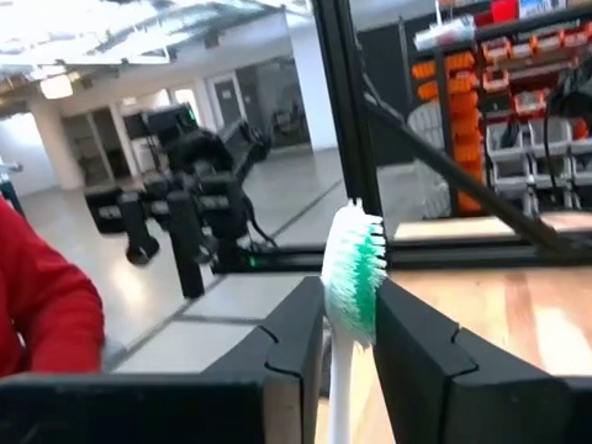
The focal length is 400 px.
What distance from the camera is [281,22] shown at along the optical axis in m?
5.174

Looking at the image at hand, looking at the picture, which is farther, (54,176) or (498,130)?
(54,176)

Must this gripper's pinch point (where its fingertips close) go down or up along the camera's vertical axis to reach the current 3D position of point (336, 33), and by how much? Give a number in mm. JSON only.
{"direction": "up", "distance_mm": 239}

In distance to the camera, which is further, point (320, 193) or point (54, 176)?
point (54, 176)

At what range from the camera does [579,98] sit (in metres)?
0.562

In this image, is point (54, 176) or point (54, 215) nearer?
point (54, 215)

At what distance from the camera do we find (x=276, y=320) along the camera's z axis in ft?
0.254

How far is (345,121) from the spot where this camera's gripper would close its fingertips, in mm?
414

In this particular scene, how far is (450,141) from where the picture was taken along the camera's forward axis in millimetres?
2381

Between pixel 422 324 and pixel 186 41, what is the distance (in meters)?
5.879

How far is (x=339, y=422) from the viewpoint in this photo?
10.9 centimetres

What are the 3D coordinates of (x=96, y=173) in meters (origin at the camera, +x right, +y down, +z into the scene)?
(-2.739, -0.672, 5.555)

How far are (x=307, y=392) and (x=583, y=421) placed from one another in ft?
0.130

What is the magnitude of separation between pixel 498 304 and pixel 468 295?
0.036 meters

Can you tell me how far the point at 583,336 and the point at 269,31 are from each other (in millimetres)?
5536

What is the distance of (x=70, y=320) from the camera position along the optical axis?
584 mm

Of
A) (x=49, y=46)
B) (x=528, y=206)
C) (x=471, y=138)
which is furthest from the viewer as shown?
(x=49, y=46)

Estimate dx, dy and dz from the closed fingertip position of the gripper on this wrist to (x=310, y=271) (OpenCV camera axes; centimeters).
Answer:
(0.9, 5.5, 48.8)

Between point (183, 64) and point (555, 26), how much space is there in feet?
15.221

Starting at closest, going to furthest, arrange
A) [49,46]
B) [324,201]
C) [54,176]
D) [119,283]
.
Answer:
[119,283]
[324,201]
[49,46]
[54,176]

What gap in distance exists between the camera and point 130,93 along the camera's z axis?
5388 mm

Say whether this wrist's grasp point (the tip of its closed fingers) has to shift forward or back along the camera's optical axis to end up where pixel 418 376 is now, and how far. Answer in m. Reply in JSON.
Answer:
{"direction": "back", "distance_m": 0.039}

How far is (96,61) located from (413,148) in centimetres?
579.3

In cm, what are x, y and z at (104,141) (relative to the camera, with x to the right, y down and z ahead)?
(-259.3, -109.5, 546.1)

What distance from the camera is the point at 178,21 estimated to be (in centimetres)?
517.3

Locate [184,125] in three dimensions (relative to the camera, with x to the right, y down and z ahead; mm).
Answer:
(-139, -121, 502)

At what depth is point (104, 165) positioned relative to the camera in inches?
217.92
